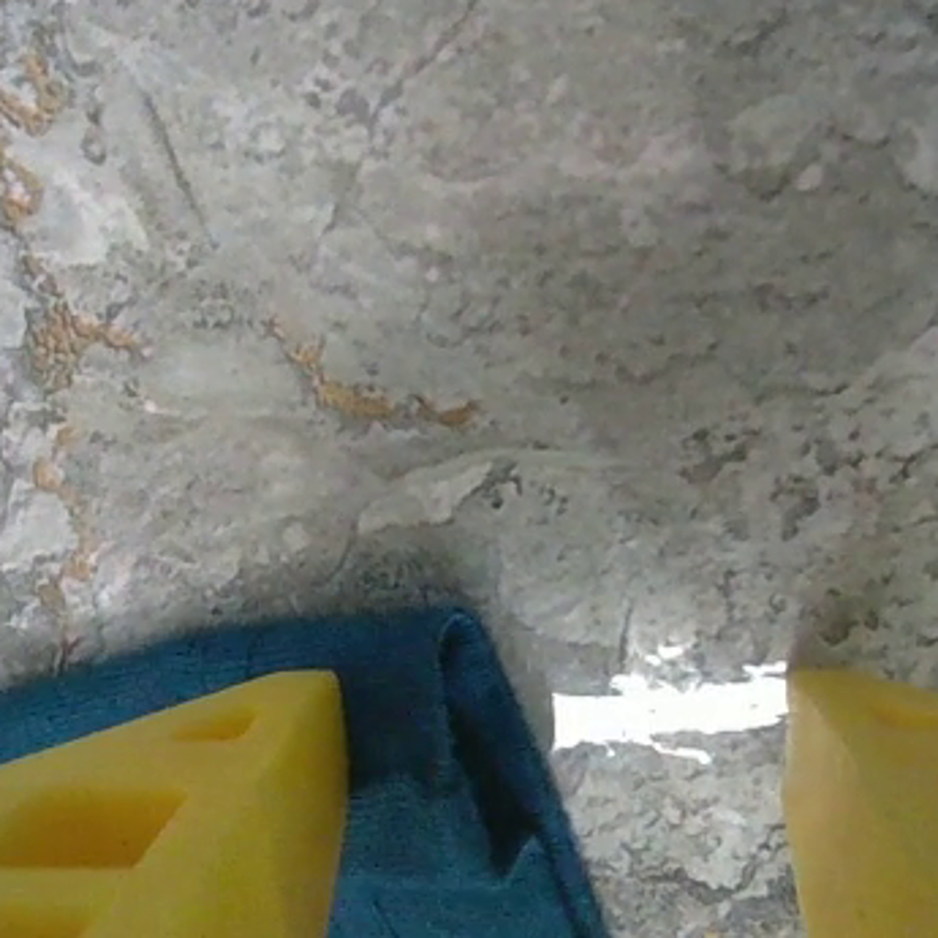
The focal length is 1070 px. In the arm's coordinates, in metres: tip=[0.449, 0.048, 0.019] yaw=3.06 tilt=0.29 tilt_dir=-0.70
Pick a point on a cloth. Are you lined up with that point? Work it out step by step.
Cloth: pixel (458, 857)
Going straight down, the gripper lands at: (573, 686)
Error right in the picture ≈ -0.011 m
Error up in the picture ≈ -0.019 m
Picture right, in the arm's axes = (cos(yaw), sin(yaw)) = (cos(3.06), sin(3.06)) = (-0.997, 0.082)
Picture up, in the arm's axes = (-sin(yaw), cos(yaw)) = (-0.082, -0.997)
Move = error right × picture right + error up × picture up = -0.011 × (-0.997, 0.082) + (-0.019) × (-0.082, -0.997) = (0.013, 0.018) m
New position = tip + move = (0.449, 0.048) + (0.013, 0.018) = (0.462, 0.066) m
Length of the move = √(0.013² + 0.018²) = 0.022 m
Lined up (within 0.02 m)? 0.022 ≥ 0.02, so no
